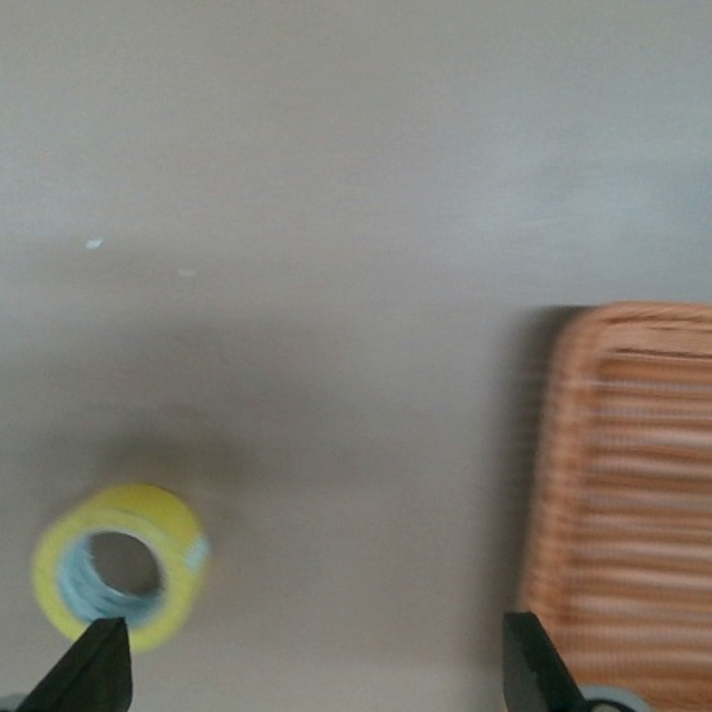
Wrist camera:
Which half of the photo would you search to find the tape, left or right?
left
If the gripper swept sideways toward the tape, which of its sides, right or left, would the gripper reach first, as seen from the camera?
right
